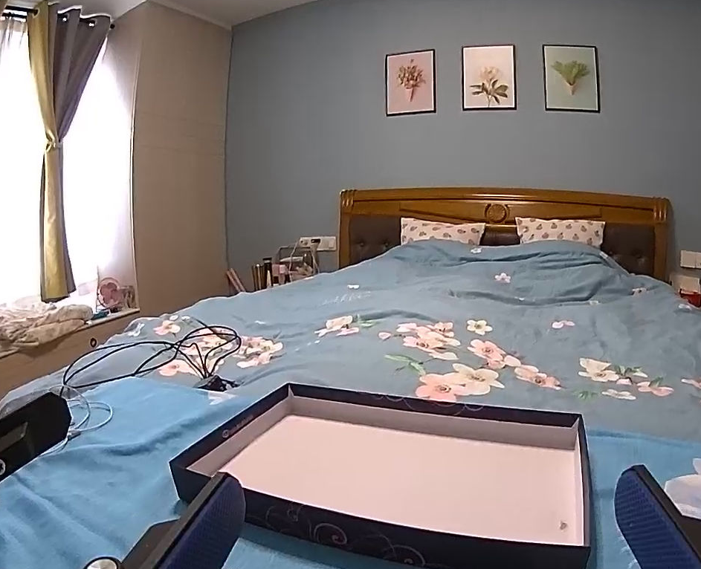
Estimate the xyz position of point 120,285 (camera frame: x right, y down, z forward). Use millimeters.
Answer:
(-1411, -36, 2549)

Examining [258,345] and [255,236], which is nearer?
[258,345]

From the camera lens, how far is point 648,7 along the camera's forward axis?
5.910 feet

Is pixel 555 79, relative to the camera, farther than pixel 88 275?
No

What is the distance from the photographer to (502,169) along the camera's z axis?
231.4 centimetres

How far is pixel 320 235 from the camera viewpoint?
2.855 m

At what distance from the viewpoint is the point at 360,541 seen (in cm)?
24.7

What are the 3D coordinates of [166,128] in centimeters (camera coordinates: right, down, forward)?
(-117.3, -99.5, 258.9)

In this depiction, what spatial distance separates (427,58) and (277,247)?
4.977 ft

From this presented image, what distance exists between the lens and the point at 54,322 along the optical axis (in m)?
1.969

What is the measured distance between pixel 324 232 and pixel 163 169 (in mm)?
1103

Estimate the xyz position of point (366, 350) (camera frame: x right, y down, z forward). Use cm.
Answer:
(2.8, 11.4, 78.7)

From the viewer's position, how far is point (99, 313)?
234.9 cm

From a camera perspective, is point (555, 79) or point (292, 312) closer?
point (292, 312)

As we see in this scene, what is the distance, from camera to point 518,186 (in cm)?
229.1

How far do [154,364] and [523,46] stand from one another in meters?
2.358

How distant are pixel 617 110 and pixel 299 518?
2.481m

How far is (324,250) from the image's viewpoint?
2835 mm

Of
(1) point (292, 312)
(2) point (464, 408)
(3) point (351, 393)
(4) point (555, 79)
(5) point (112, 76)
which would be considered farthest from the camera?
(5) point (112, 76)

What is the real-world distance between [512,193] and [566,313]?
1.159m

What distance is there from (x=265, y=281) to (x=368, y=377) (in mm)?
2129

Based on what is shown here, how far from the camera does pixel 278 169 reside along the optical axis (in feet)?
9.613

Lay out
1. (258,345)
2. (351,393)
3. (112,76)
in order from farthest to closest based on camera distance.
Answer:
1. (112,76)
2. (258,345)
3. (351,393)
